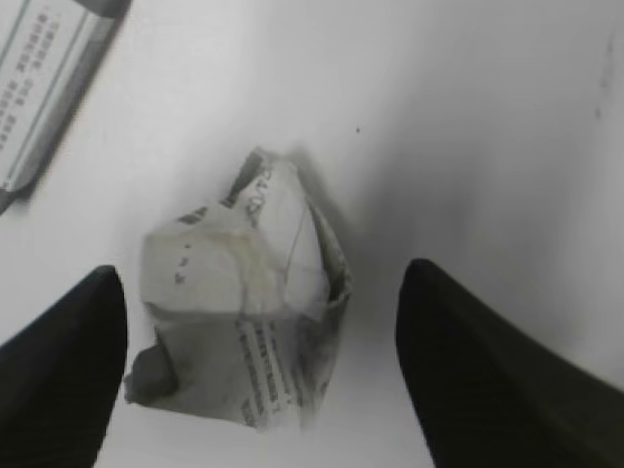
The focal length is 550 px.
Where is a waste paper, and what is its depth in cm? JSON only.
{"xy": [246, 314], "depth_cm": 10.5}
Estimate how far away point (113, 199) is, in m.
0.132
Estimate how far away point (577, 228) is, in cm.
12.8
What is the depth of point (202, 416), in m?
0.119
